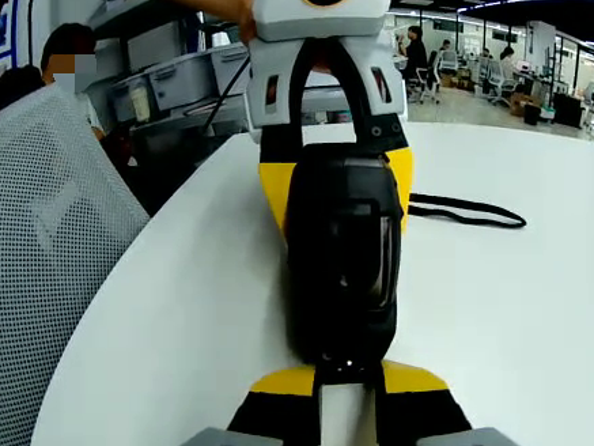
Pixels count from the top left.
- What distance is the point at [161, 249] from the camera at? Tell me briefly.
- 229 mm from the camera.
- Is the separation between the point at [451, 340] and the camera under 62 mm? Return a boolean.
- False
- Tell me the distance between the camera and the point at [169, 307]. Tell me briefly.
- About 173 mm from the camera.
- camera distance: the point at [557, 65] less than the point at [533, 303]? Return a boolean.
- False
